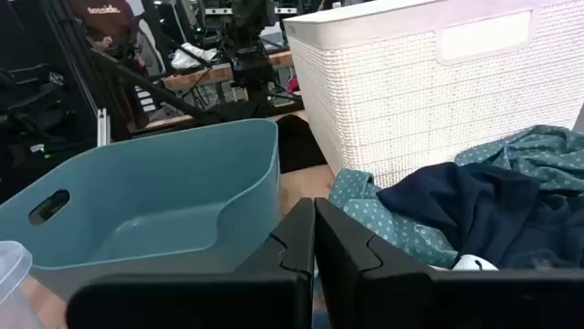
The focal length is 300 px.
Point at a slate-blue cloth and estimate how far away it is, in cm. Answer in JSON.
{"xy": [418, 238], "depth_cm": 23.2}
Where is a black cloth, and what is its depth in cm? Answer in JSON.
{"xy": [509, 223], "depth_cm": 23.4}
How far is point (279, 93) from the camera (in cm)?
77.9
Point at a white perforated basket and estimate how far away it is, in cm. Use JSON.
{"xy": [431, 76], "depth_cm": 27.3}
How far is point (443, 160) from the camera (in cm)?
32.5
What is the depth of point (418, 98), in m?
0.283
